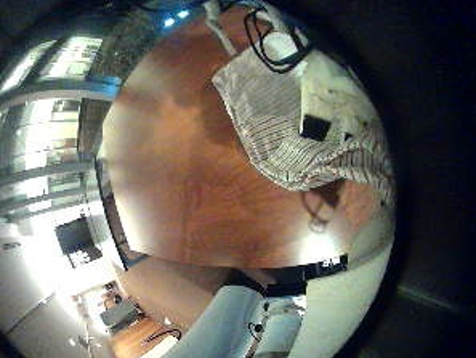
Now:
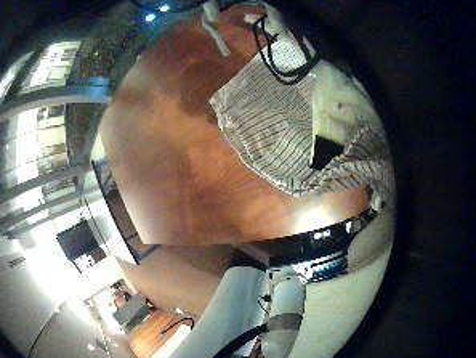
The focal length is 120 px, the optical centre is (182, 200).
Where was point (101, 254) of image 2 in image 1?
[97, 253]
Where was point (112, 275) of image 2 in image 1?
[106, 275]
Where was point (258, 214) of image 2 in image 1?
[260, 235]
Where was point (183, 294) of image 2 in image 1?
[173, 305]
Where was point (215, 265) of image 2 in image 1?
[209, 281]
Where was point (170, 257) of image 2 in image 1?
[163, 266]
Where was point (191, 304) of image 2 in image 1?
[180, 316]
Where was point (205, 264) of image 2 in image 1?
[200, 278]
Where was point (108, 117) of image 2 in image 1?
[111, 115]
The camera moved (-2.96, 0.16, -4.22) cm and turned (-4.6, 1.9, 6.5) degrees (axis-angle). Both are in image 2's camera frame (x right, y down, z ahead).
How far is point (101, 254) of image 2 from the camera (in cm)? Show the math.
Match in image 1: (97, 253)
Lens distortion: too large to triangulate
Depth ≈ 507.9 cm
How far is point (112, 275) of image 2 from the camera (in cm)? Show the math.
Match in image 1: (106, 275)
Lens distortion: too large to triangulate
Depth ≈ 564.8 cm
